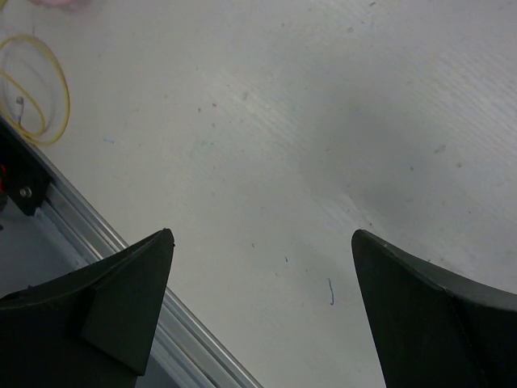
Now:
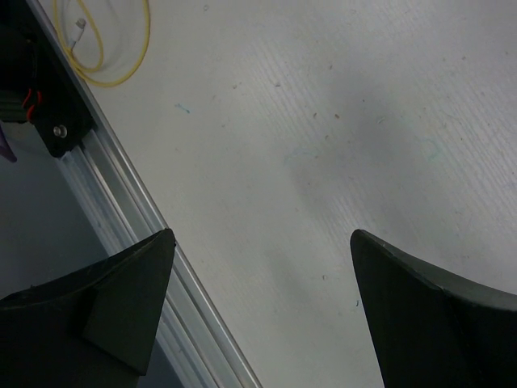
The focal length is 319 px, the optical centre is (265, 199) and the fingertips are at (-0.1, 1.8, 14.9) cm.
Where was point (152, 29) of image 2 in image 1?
[67, 81]
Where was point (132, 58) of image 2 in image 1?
[64, 113]
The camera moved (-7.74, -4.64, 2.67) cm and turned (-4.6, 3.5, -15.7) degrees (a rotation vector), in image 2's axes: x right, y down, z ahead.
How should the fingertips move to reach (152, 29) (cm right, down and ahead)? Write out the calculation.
In image 1: (67, 81)
Lens distortion: small
Without the rotation = (67, 81) rotated by (4.6, -3.5, 15.7) degrees = (77, -11)
Shift in x = 77 − 152 = -75 px
Pixels from centre = 77 − 265 = -188 px
Depth = (focal length × move right − pixels from centre × move ahead) ÷ shift = (319 × (-7.74) − (-188) × 2.67) ÷ (-75) = (-2469.06 − (-501.96)) ÷ (-75) = -1967.1 ÷ (-75) = 26.2 cm
Right of the camera ≈ -9.4 cm
Down from the camera ≈ -14.1 cm
From the fingertips = (right, down, depth) − fingertips = (-9.4, -14.1, 26.2) − (-0.1, 1.8, 14.9) = (-9.3, -15.9, 11.3) cm
Between the fingers? no
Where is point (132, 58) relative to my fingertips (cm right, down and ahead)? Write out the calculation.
In image 1: (64, 113)
Lens distortion: small
Without the rotation = (64, 113) rotated by (4.6, -3.5, 15.7) degrees = (66, 23)
Shift in x = 66 − 132 = -66 px
Pixels from centre = 66 − 265 = -199 px
Depth = (focal length × move right − pixels from centre × move ahead) ÷ shift = (319 × (-7.74) − (-199) × 2.67) ÷ (-66) = (-2469.06 − (-531.33)) ÷ (-66) = -1937.73 ÷ (-66) = 29.4 cm
Right of the camera = (x − centre x) × depth ÷ focal length = (132 − 265) × 29.4 ÷ 319 = -12.3 cm
Down from the camera = (y − centre y) × depth ÷ focal length = (58 − 199) × 29.4 ÷ 319 = -13.0 cm
From the fingertips = (right, down, depth) − fingertips = (-12.3, -13.0, 29.4) − (-0.1, 1.8, 14.9) = (-12.2, -14.8, 14.5) cm
Between the fingers? no
